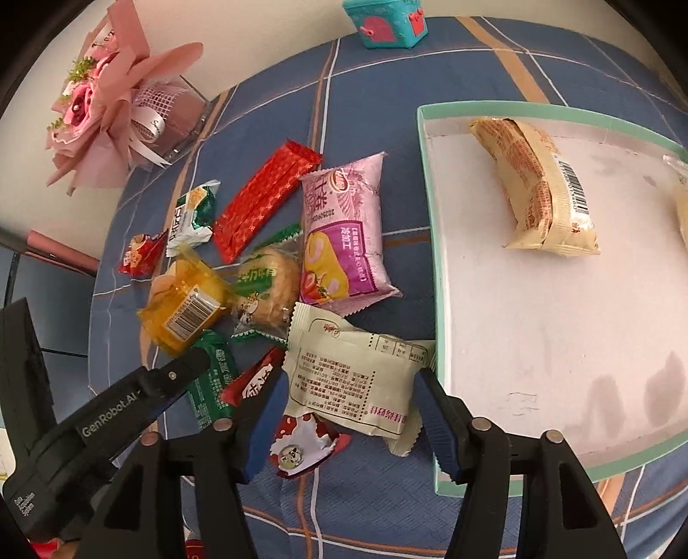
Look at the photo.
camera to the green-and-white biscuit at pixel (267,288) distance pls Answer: Roughly 15.7 cm from the viewpoint.
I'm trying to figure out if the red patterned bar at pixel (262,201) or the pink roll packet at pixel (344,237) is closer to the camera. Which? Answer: The nearer one is the pink roll packet.
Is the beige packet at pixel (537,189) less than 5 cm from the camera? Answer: no
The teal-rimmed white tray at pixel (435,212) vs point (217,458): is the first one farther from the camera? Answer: yes
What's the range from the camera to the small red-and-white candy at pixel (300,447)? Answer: About 13.3 cm from the camera.
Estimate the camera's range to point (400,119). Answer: 17.9 cm from the camera.
